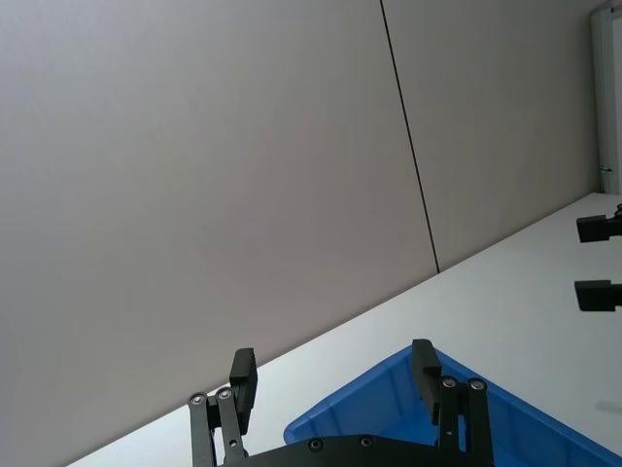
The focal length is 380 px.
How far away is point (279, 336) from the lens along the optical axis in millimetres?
591

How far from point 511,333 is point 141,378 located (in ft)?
1.63

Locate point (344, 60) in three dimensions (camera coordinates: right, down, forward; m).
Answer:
(0.047, -0.243, 0.556)

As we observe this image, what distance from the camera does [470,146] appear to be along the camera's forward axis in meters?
0.67

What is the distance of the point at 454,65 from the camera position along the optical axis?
0.63m

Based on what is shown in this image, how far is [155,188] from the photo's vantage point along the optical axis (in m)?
0.49

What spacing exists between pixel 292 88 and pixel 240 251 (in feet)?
0.79

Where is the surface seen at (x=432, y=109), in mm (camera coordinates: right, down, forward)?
(198, -194, 627)

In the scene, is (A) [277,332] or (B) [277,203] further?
(A) [277,332]

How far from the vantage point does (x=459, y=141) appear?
0.66 meters

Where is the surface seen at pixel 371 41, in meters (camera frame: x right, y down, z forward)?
(0.088, -0.277, 0.566)

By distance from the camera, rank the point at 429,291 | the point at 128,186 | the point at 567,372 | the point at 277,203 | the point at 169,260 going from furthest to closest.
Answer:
the point at 429,291, the point at 277,203, the point at 169,260, the point at 128,186, the point at 567,372

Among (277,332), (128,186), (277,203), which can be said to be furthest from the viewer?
(277,332)

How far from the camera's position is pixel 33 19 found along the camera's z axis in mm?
411

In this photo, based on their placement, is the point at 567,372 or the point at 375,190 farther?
the point at 375,190

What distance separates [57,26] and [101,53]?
47 mm

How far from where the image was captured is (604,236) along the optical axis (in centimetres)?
28.0

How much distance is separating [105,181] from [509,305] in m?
0.57

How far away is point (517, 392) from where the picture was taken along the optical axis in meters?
0.41

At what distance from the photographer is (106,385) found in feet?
1.65

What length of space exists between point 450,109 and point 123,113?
19.53 inches

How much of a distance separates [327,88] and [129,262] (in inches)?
14.16

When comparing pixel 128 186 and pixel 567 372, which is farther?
pixel 128 186
